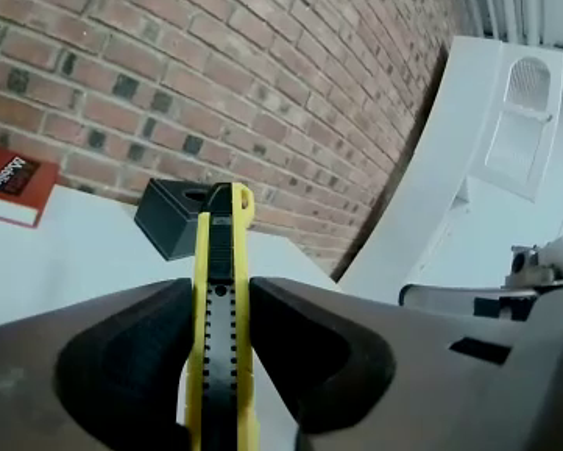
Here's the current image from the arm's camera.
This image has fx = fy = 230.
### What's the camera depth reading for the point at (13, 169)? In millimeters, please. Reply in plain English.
Looking through the camera, the point at (13, 169) is about 205 mm away.

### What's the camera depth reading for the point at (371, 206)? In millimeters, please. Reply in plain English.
Looking through the camera, the point at (371, 206) is about 1128 mm away.

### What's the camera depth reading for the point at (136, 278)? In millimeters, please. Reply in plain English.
Looking through the camera, the point at (136, 278) is about 287 mm away.

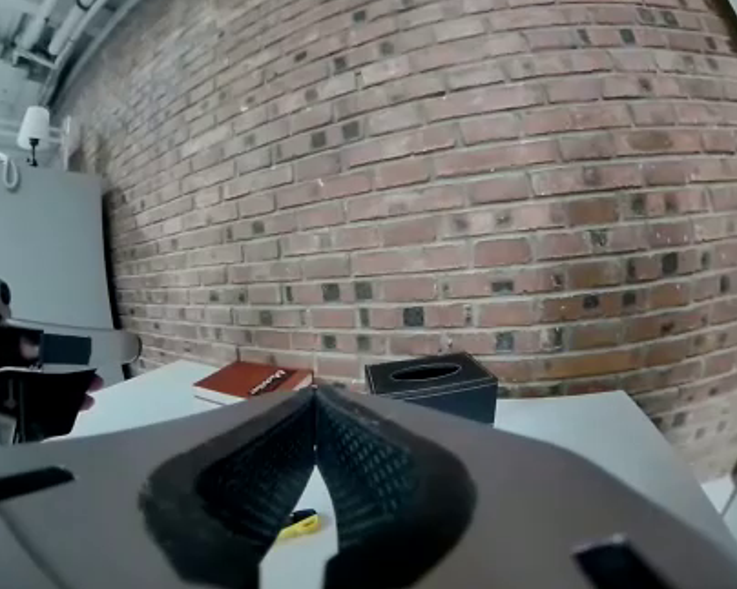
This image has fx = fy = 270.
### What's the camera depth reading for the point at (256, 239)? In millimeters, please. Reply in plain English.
Looking through the camera, the point at (256, 239) is about 634 mm away.

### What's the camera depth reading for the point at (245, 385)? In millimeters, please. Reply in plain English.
Looking through the camera, the point at (245, 385) is about 580 mm away.

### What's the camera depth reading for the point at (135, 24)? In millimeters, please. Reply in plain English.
Looking through the camera, the point at (135, 24) is about 608 mm away.

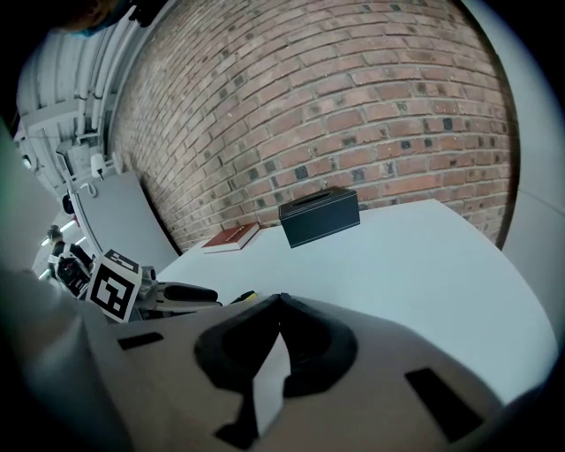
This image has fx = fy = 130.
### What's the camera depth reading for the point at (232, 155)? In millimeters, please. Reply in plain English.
Looking through the camera, the point at (232, 155) is about 467 mm away.

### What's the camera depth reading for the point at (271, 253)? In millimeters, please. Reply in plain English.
Looking through the camera, the point at (271, 253) is about 370 mm away.

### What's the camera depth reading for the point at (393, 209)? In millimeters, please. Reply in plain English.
Looking through the camera, the point at (393, 209) is about 327 mm away.

